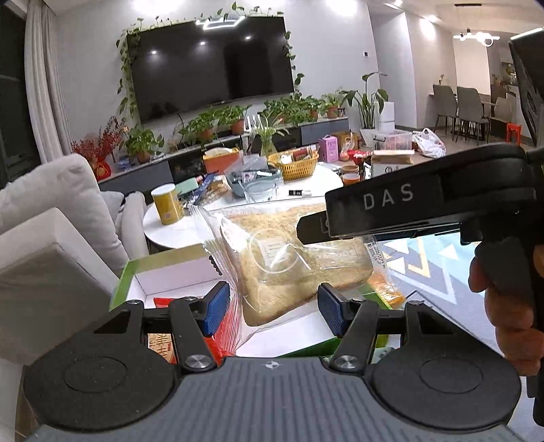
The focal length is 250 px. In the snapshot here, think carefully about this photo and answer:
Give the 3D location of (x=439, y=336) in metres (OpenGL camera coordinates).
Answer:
(0.055, -0.036, -0.065)

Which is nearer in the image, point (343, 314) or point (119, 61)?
point (343, 314)

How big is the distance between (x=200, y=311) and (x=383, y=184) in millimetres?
86

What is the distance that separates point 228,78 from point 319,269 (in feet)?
7.87

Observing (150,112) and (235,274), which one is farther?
(150,112)

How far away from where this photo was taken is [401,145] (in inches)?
94.36

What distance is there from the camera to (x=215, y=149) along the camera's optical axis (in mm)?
1125

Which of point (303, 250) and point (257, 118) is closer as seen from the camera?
point (303, 250)

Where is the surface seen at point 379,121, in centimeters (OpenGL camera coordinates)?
(127.6, 125.7, -263.7)

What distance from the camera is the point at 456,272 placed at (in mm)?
280

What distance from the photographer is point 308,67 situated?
231.3 centimetres

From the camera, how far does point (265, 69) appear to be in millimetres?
2135

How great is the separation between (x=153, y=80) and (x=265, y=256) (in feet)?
7.58

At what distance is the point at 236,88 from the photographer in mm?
2117

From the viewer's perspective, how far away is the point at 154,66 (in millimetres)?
1710

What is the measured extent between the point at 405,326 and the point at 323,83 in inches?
115.75

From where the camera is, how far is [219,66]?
195.4 cm

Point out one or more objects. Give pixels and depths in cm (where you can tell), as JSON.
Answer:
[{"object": "green box", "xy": [122, 286], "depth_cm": 27.2}, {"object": "red snack packet", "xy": [163, 300]}]
